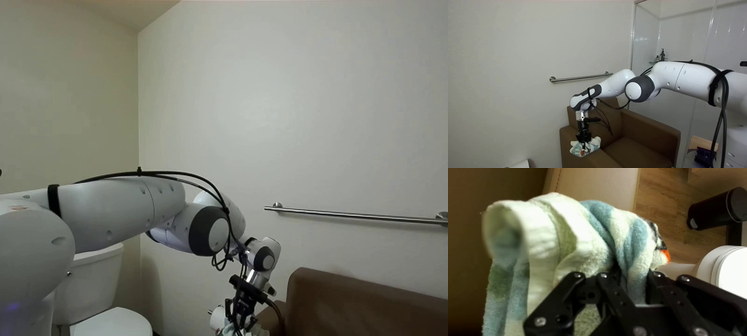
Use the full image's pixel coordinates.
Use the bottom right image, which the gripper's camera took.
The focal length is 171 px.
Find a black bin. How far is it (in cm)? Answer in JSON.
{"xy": [717, 208], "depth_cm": 104.4}
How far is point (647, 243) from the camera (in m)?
0.138
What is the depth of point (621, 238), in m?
0.140
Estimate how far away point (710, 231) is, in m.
1.301
